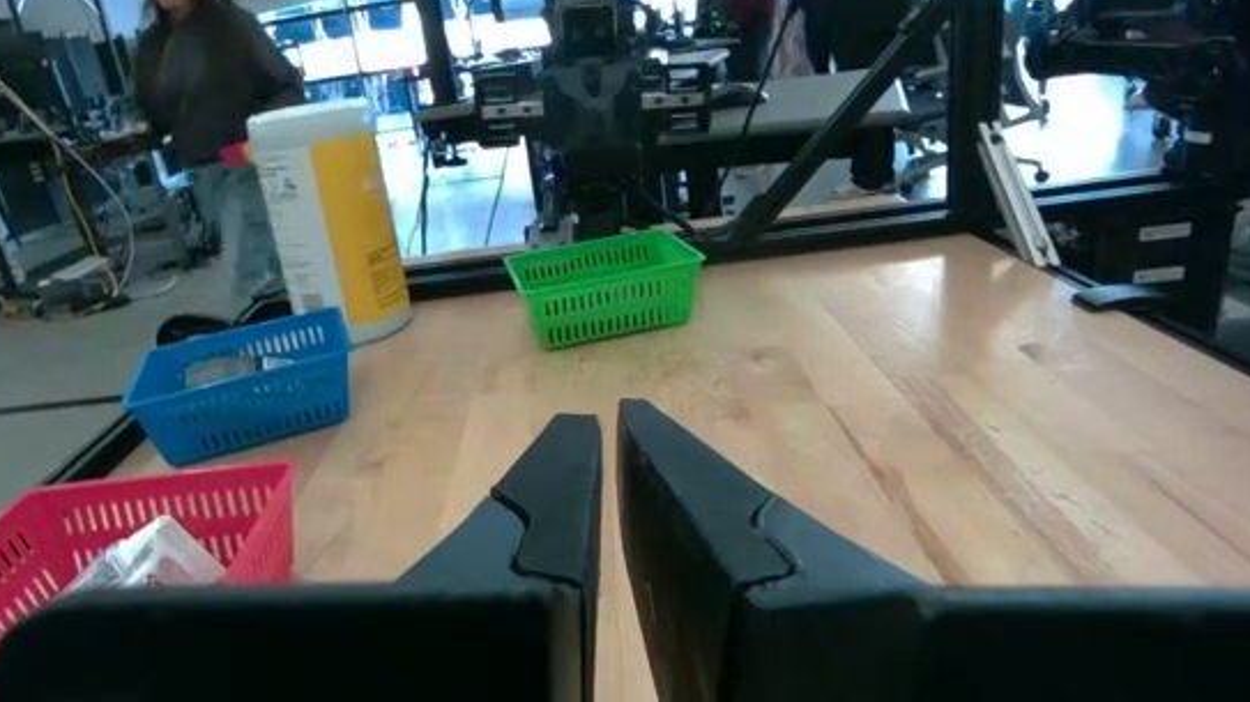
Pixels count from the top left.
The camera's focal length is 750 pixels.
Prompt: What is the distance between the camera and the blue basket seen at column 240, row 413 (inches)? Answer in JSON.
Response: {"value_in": 20.1}

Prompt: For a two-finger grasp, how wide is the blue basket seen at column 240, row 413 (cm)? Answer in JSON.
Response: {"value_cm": 13.9}

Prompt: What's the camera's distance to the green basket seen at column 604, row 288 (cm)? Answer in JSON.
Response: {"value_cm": 59.5}

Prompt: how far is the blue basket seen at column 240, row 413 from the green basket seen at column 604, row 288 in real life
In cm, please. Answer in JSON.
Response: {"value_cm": 28.4}

